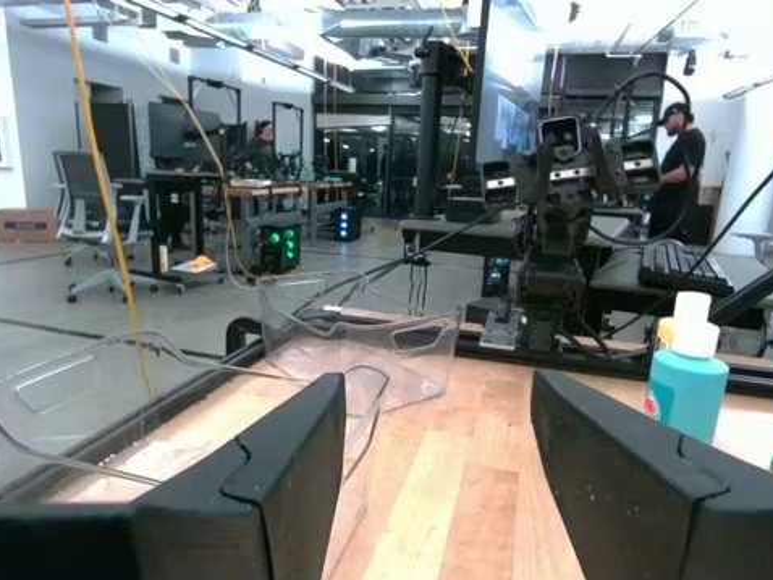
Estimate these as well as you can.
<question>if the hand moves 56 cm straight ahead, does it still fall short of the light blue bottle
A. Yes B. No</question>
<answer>B</answer>
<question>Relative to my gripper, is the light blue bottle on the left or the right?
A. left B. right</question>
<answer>B</answer>
